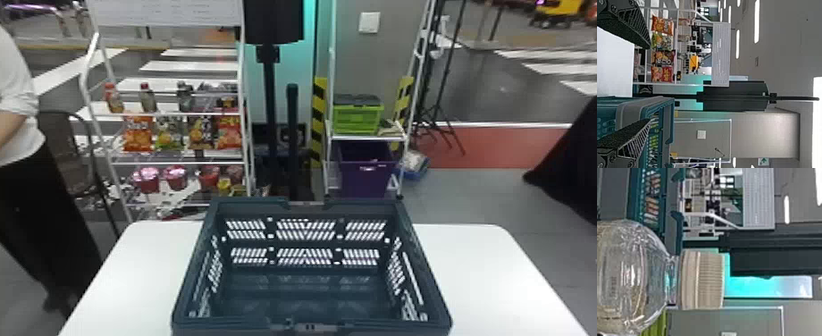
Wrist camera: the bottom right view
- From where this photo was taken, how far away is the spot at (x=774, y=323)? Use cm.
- 221 centimeters or so.
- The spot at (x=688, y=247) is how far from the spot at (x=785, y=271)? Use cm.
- Close to 62 centimeters.
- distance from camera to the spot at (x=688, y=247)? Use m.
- Maybe 1.62 meters.
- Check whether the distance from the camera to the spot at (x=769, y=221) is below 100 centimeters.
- Nope
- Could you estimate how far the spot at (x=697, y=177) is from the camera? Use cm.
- Looks like 157 centimeters.
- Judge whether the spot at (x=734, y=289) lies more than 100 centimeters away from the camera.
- Yep
